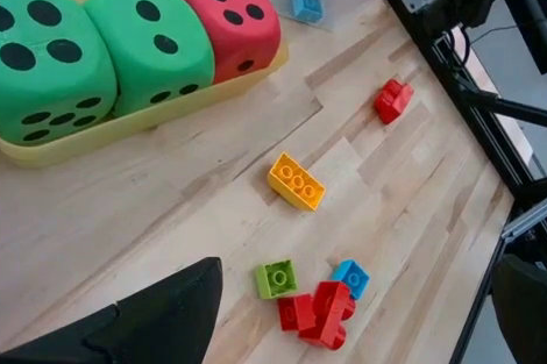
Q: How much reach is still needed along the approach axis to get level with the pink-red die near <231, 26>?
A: 0.25 m
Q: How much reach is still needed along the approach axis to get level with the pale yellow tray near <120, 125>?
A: 0.20 m
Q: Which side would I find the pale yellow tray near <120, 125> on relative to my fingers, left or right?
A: Left
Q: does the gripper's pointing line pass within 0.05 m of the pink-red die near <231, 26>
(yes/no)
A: No
